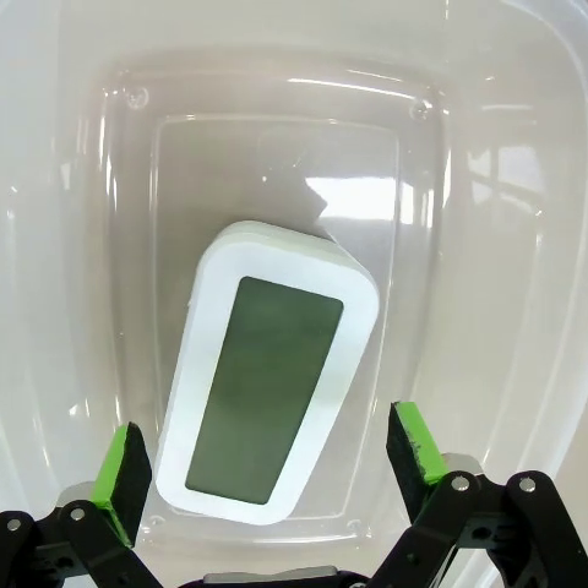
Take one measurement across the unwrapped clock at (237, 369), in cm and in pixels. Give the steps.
Physical span: about 7.1 cm
Edges: (179, 355), (345, 396)
Apparent span = sqrt((345 - 179)^2 + (396 - 355)^2) = 171 px
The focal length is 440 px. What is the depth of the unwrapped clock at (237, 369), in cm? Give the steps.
Distance from the camera = focal length * physical span / apparent span = 440 * 7.1 / 171 = 18.3 cm
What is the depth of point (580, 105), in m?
0.177
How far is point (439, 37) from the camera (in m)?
0.173
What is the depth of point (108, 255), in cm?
21.2
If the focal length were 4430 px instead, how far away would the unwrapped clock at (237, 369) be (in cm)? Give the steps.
Distance from the camera = focal length * physical span / apparent span = 4430 * 7.1 / 171 = 183.9 cm
